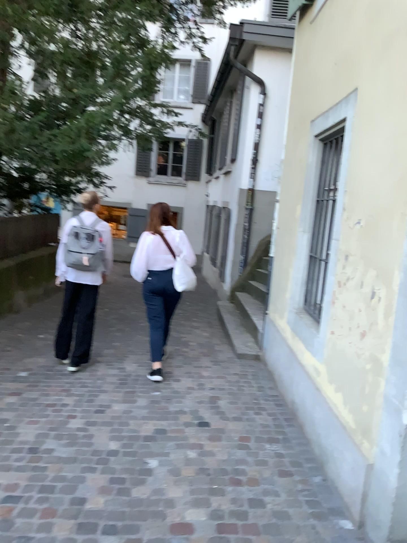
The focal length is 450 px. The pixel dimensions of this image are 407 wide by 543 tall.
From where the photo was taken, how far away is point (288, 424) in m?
3.29

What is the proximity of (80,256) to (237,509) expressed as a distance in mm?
2618

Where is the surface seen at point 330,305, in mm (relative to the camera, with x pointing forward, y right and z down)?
(2811, 797, 248)

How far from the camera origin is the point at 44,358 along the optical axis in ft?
15.0

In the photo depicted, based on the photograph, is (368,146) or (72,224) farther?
(72,224)

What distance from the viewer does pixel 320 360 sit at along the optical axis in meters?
2.88

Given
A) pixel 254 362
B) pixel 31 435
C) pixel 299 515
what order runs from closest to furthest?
pixel 299 515 → pixel 31 435 → pixel 254 362

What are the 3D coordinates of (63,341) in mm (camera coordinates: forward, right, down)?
(4344, -1339, 731)

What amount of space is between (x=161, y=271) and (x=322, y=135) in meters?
1.86

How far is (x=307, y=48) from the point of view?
13.2 ft

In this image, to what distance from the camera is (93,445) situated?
288 centimetres

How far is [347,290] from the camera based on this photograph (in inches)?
99.2

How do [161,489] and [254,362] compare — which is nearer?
[161,489]

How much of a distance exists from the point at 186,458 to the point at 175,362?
1.90 meters

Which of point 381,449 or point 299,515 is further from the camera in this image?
point 299,515

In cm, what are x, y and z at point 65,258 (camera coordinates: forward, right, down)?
(420, -127, -6)

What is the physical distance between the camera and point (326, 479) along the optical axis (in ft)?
8.36

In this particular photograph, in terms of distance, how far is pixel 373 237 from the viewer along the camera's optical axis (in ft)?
7.43

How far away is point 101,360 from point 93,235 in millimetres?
1290

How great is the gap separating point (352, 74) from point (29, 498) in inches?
117

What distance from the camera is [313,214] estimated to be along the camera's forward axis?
3.58 m

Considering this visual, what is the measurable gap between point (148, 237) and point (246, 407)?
1744mm

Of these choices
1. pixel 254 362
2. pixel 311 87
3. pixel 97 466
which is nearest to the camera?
pixel 97 466
